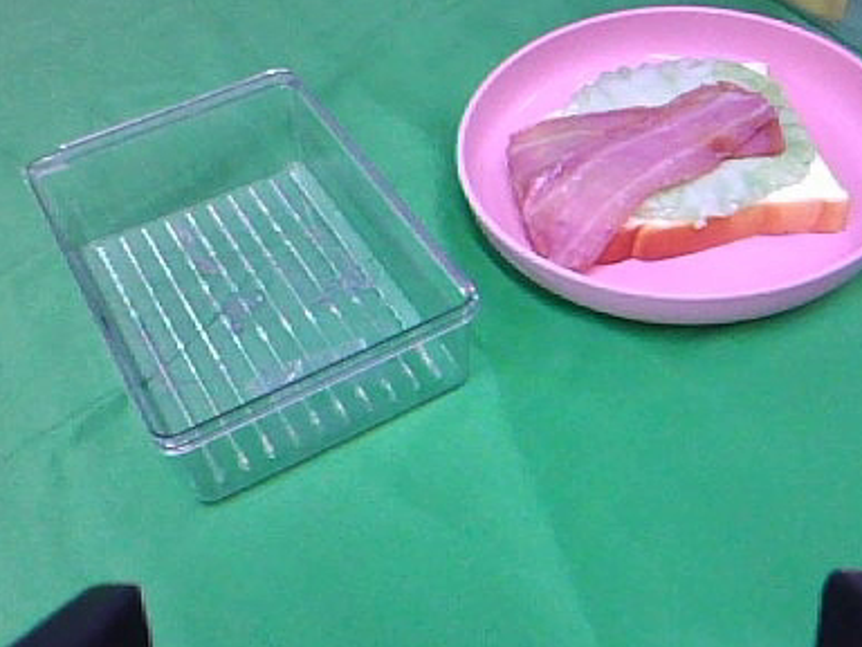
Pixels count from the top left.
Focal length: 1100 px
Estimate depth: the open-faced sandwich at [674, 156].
19.8 in
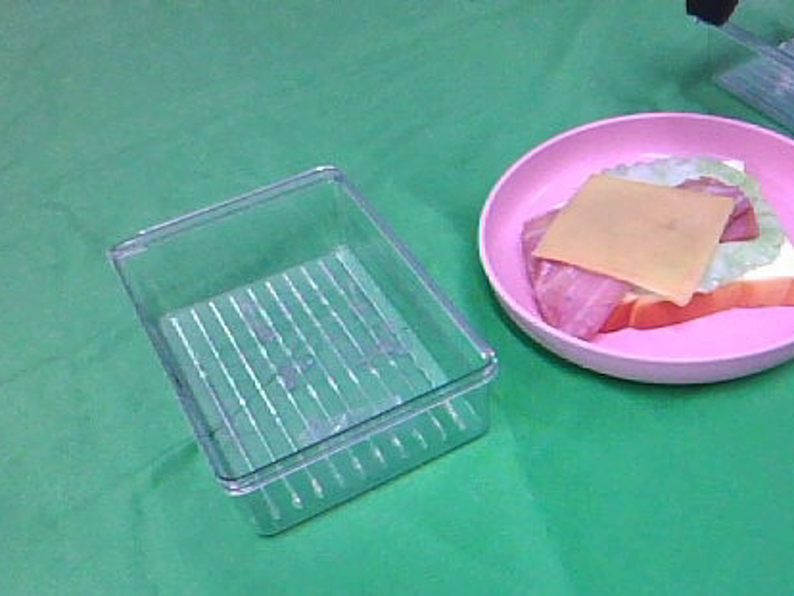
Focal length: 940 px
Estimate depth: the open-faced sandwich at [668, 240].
19.8 in
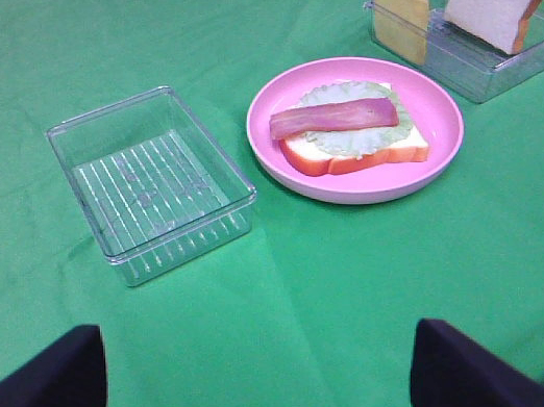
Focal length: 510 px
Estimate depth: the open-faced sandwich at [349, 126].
19.9 in
